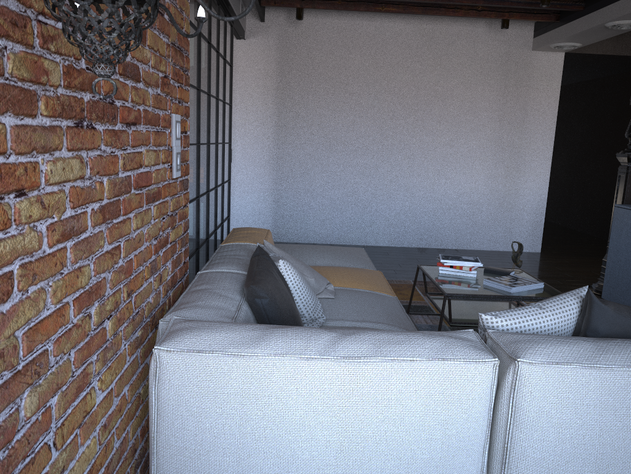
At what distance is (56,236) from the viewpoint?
46.7 inches

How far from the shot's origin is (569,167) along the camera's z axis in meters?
9.30

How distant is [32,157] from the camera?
108cm

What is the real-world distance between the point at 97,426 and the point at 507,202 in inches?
242

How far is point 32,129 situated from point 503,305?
11.0 feet

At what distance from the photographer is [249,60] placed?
6.40 meters

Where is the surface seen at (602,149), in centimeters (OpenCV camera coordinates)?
(437, -139, 830)

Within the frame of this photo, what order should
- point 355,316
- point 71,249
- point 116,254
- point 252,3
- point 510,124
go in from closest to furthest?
1. point 252,3
2. point 71,249
3. point 116,254
4. point 355,316
5. point 510,124

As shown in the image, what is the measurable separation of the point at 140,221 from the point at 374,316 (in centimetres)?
133

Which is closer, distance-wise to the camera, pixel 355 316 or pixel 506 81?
pixel 355 316

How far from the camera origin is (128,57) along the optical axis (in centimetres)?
163

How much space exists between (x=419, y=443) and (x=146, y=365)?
989 millimetres

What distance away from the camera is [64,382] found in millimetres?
1256

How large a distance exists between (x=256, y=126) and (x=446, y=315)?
3.88m

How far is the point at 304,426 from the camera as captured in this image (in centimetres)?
158

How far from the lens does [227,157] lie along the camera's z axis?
5446 millimetres

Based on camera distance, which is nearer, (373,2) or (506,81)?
(373,2)

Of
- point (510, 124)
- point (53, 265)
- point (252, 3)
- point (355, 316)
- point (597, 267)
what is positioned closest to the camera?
point (252, 3)

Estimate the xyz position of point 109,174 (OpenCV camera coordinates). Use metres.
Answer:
(-0.57, -0.18, 1.50)

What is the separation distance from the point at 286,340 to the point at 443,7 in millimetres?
5110

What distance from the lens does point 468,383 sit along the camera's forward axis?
160cm

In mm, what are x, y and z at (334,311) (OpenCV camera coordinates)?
(97, 353, 2728)

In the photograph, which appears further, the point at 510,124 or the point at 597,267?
the point at 510,124
